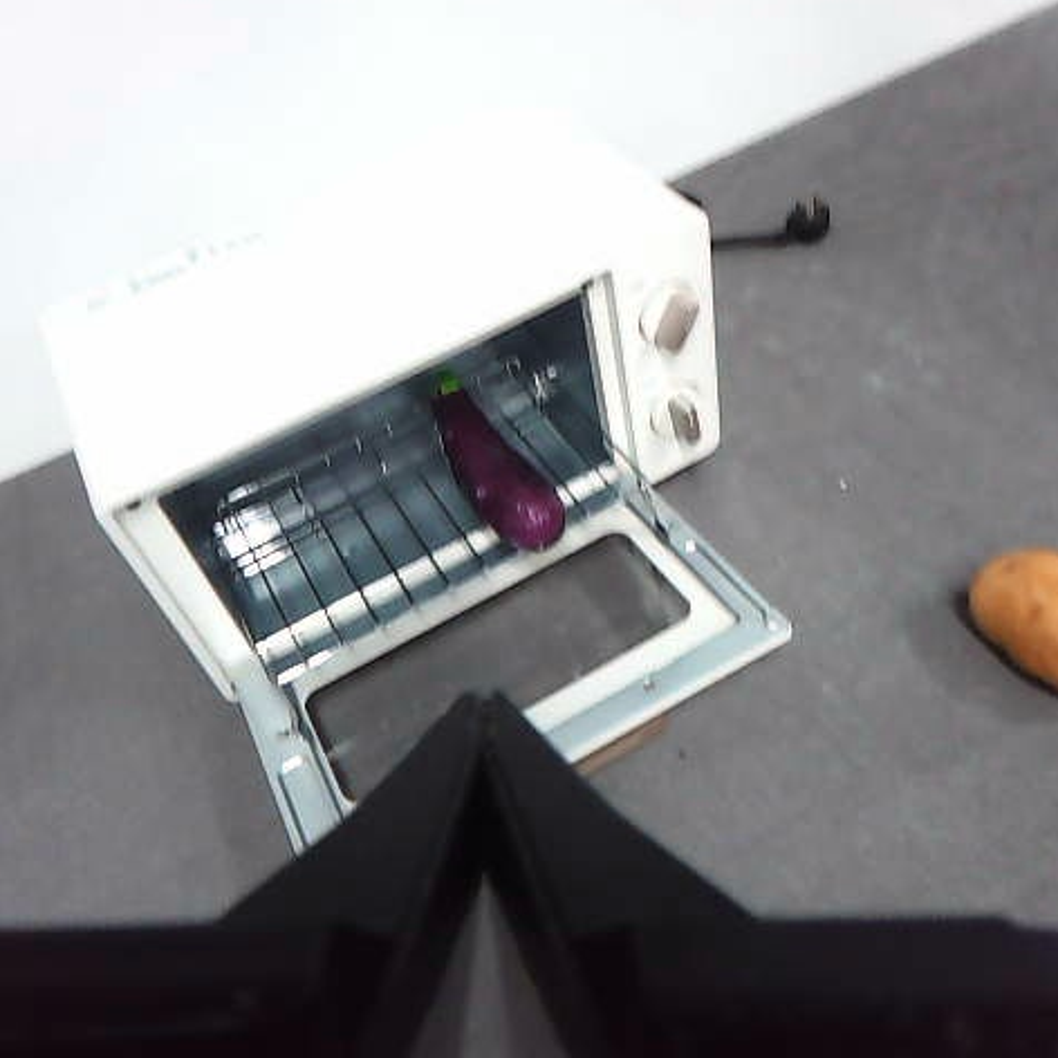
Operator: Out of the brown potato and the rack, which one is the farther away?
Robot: rack
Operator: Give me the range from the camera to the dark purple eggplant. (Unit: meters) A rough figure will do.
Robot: 0.58
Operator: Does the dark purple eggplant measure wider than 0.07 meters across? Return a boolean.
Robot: false
